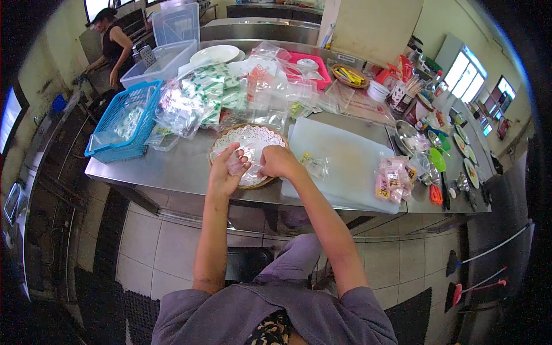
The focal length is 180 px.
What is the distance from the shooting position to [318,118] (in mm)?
577

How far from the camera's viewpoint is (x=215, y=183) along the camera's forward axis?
331mm

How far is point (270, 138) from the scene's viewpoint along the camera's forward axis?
47.9 cm

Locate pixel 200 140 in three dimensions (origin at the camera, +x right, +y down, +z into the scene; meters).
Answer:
(-0.225, -0.122, 0.538)

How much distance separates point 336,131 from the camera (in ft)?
1.583

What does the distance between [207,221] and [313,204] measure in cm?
20.9

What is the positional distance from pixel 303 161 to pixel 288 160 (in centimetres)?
10.1

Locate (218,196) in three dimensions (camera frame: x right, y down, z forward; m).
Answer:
(-0.099, 0.035, 0.335)

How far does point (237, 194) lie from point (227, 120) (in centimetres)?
22.9

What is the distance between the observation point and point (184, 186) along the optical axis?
0.428m

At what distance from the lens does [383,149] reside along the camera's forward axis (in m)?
0.470

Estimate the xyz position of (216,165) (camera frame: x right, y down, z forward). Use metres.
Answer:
(-0.106, -0.026, 0.343)

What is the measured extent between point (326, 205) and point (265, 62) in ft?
1.915

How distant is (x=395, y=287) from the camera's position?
994 millimetres

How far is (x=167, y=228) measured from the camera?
114.0cm

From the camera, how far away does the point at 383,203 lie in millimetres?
396

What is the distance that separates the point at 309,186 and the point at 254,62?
53.6 centimetres
